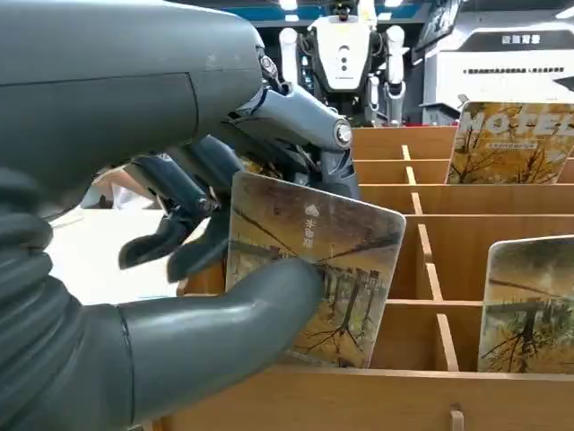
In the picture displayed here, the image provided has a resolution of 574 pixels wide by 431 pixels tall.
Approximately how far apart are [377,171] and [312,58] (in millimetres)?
1899

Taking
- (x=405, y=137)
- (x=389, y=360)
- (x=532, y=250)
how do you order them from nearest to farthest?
1. (x=532, y=250)
2. (x=389, y=360)
3. (x=405, y=137)

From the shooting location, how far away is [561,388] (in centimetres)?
10.7

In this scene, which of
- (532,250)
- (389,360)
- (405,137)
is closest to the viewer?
(532,250)

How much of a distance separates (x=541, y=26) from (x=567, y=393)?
20.673ft

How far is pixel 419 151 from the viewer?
23.5 cm

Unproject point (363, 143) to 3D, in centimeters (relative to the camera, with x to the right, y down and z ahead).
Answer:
(4.9, -4.6, 24.0)

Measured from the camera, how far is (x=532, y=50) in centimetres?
490.5

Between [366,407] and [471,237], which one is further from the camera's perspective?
[471,237]

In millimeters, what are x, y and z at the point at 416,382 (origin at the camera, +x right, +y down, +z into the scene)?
(40, 51, 114)

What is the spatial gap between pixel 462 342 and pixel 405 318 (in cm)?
2.3

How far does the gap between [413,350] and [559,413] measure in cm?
4.9

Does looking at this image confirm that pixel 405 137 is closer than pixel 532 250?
No

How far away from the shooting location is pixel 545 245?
10.3cm

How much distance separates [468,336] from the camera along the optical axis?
0.134m

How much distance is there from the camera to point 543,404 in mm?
109

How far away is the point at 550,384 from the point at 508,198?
103 mm

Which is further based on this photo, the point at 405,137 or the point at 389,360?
the point at 405,137

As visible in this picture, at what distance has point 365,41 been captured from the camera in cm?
183.4

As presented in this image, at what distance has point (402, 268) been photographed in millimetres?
182

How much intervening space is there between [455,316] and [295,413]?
0.213 feet

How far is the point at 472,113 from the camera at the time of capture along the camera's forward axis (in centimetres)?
16.6

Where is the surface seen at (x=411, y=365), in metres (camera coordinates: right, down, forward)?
(0.048, 0.057, 0.143)
